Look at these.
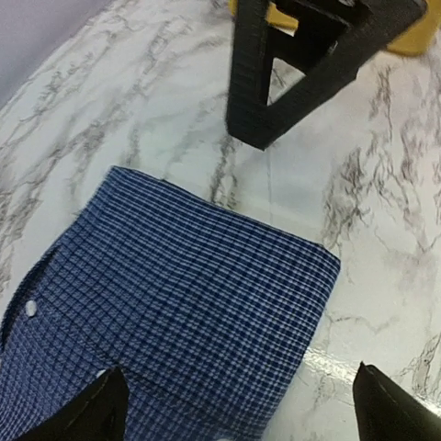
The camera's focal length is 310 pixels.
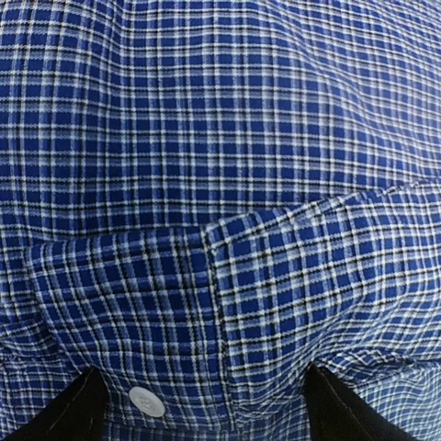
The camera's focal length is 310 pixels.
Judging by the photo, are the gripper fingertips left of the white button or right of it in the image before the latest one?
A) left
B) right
B) right
